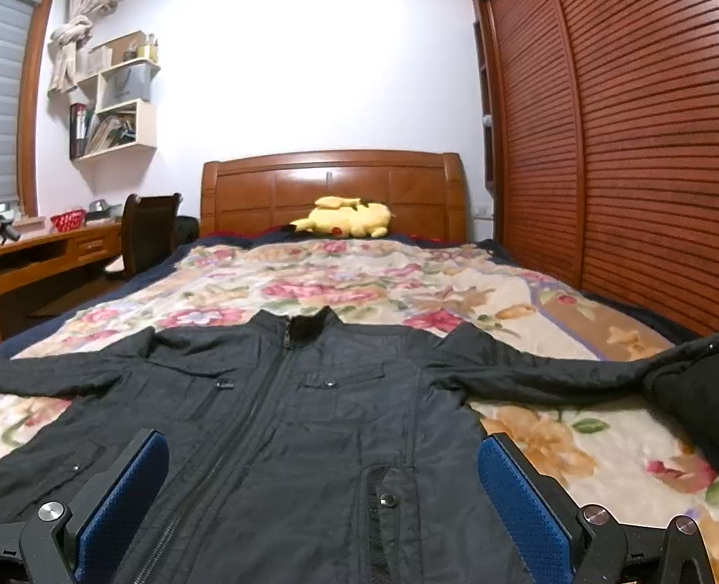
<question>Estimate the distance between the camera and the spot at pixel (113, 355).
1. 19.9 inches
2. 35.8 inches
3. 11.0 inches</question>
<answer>1</answer>
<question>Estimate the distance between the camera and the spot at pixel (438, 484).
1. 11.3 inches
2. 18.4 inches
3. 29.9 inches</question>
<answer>1</answer>
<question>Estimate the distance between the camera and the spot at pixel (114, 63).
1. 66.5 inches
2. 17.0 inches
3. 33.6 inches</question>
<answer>1</answer>
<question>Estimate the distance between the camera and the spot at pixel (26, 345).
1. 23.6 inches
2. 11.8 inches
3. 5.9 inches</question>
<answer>1</answer>
